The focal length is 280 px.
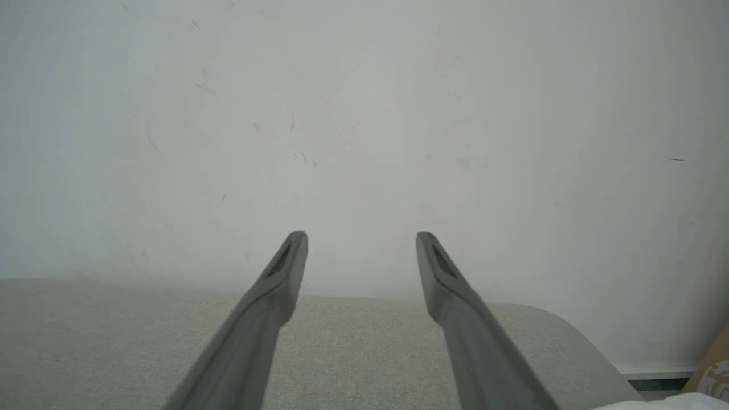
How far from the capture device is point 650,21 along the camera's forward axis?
39.6 centimetres

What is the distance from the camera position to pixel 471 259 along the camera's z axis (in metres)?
0.546

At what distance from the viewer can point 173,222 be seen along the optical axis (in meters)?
0.564

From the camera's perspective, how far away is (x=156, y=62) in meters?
0.460

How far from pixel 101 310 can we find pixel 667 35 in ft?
3.111

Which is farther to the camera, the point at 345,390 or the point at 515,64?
the point at 515,64

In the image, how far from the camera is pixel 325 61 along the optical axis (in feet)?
1.463

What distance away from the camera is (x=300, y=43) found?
1.443 feet

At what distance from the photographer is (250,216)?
0.547 meters

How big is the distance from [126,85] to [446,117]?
555mm

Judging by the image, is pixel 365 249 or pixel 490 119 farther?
pixel 365 249

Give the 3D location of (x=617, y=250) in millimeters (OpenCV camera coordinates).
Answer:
(487, 90, 518)

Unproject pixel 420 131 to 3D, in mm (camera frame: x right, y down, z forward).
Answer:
(97, -121, 472)

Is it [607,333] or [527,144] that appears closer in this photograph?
[527,144]

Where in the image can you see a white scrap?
(661, 406)

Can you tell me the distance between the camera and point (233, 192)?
53.2 centimetres

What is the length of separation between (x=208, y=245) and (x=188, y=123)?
0.798 feet

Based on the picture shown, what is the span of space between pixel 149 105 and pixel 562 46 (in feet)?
2.260
